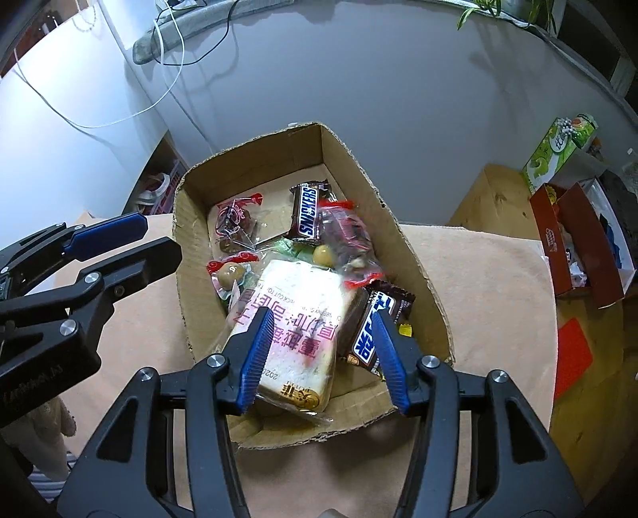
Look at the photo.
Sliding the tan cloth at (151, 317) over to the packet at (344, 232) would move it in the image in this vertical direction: up.
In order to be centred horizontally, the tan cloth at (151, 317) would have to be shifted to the right.
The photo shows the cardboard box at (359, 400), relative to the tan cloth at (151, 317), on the right.
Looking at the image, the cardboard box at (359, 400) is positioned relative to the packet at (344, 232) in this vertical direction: down.
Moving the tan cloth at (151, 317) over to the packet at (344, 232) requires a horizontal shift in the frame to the right.
